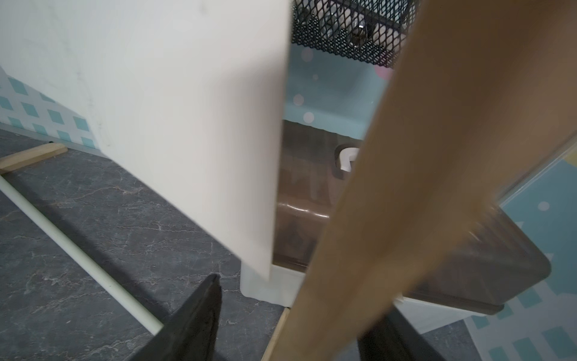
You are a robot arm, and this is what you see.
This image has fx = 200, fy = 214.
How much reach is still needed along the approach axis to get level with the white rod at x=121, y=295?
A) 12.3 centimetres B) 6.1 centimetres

A) 12.3 centimetres

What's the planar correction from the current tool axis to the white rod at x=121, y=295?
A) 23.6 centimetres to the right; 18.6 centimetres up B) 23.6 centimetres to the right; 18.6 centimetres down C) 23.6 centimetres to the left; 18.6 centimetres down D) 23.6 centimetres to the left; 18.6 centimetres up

C) 23.6 centimetres to the left; 18.6 centimetres down

